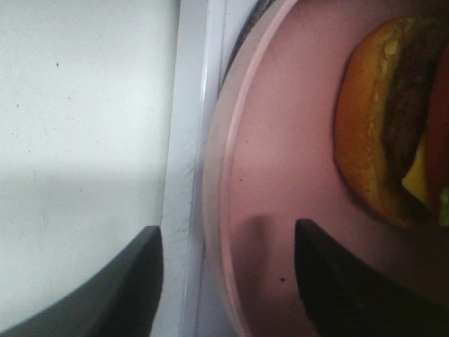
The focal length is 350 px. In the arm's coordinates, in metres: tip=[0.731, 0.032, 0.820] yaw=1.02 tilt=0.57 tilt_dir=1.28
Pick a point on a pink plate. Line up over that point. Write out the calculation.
Pink plate: pixel (271, 175)
Going straight down, the gripper lands at: (188, 220)
Error right in the image ~ 0.040 m
Error up in the image ~ 0.014 m
Image right, in the arm's axes = (cos(yaw), sin(yaw)) = (cos(1.02), sin(1.02)) = (0.523, 0.852)
Image up, in the arm's axes = (-sin(yaw), cos(yaw)) = (-0.852, 0.523)
Move = error right * image right + error up * image up = 0.040 * (0.523, 0.852) + 0.014 * (-0.852, 0.523) = (0.009, 0.041) m
Target = tip + move = (0.731, 0.032) + (0.009, 0.041) = (0.740, 0.073) m
Length of the move = sqrt(0.009**2 + 0.041**2) = 0.042 m
Lined up before the move (within 0.02 m)? 0.042 >= 0.02, so no
